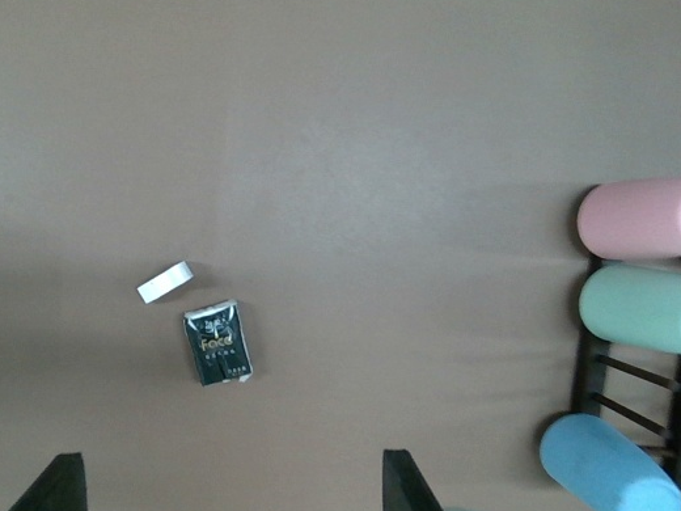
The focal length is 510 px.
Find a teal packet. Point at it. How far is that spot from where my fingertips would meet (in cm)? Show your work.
Where the fingertips would meet: at (234, 460), depth ≈ 16.4 cm
Teal packet: at (214, 326), depth ≈ 49.1 cm
Ahead = object depth - fingertip depth = 49.1 - 16.4 = 32.7 cm
Right of the fingertips ≈ -4.1 cm
Down from the fingertips ≈ -1.1 cm
Straight-line distance = √(ahead² + right² + down²) = √(32.7² + (-4.1)² + (-1.1)²) = 33.0 cm
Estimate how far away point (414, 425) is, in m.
0.53
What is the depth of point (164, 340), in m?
0.52
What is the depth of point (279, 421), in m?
0.53
